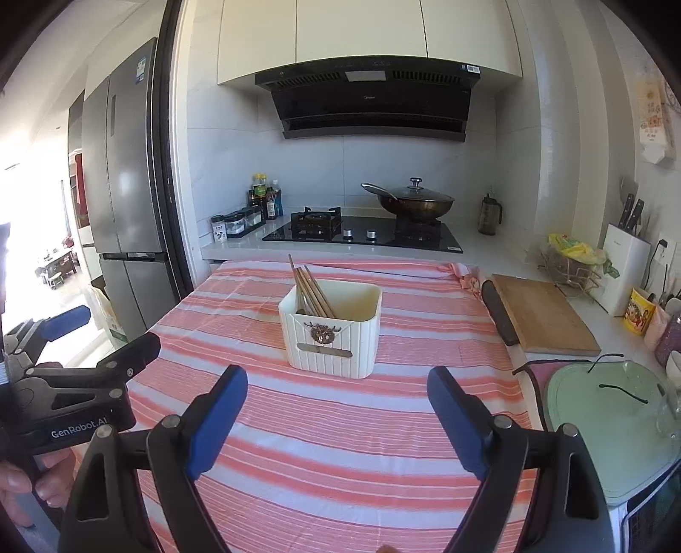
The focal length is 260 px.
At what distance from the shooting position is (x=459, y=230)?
1110 mm

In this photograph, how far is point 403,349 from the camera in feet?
1.654

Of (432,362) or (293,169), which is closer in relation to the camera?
(432,362)

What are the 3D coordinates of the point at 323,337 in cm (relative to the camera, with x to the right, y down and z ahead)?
(-2.0, 7.0, 41.1)

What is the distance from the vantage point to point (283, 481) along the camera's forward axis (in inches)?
10.78

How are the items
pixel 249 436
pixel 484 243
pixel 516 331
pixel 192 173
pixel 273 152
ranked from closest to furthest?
pixel 249 436 < pixel 516 331 < pixel 192 173 < pixel 484 243 < pixel 273 152

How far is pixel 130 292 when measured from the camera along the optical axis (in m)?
1.168

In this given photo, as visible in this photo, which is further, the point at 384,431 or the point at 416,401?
the point at 416,401

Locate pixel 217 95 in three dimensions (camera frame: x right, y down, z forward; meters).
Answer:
(-0.528, -0.882, 0.821)

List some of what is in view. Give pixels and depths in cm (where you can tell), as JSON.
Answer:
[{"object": "green glass lid", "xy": [613, 417]}, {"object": "lidded wok", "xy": [415, 202], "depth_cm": 86.8}, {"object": "pink striped tablecloth", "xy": [332, 447], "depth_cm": 32.6}, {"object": "cream ribbed utensil holder", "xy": [333, 336], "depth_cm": 40.6}, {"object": "wooden cutting board", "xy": [545, 319], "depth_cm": 43.0}]

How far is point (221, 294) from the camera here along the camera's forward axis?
2.373 ft

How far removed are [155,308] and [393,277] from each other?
1.191 m

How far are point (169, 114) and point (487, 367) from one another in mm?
1219

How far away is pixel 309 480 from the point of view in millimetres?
278

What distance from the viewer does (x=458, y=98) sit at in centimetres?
78.5

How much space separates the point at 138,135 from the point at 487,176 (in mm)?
1636

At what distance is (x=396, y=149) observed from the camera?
1.131 meters

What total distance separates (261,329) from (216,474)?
345mm
